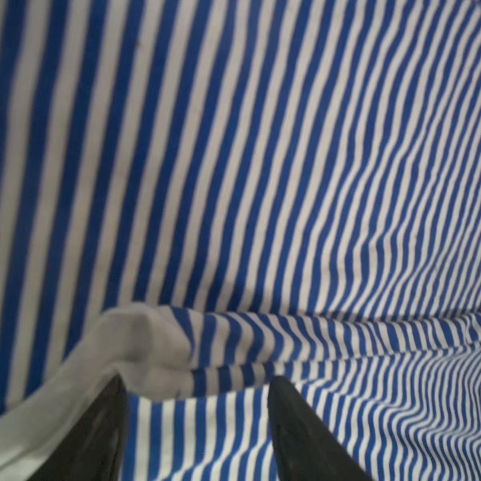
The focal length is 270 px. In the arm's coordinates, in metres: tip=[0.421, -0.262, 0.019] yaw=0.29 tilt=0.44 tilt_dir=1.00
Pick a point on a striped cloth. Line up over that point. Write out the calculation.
Striped cloth: at (340, 161)
Where the gripper would land: (193, 378)
Gap right in the picture ≈ 0.068 m
Gap up in the picture ≈ 0.076 m
Picture right, in the arm's axes = (cos(yaw), sin(yaw)) = (cos(0.29), sin(0.29)) = (0.958, 0.286)
Picture up, in the arm's axes = (-sin(yaw), cos(yaw)) = (-0.286, 0.958)
Move = gap right × picture right + gap up × picture up = 0.068 × (0.958, 0.286) + 0.076 × (-0.286, 0.958) = (0.043, 0.092) m
Target = tip + move = (0.421, -0.262) + (0.043, 0.092) = (0.464, -0.170) m
Distance to move = √(0.043² + 0.092²) = 0.102 m
Lined up already (within 0.02 m)? 0.102 ≥ 0.02, so no
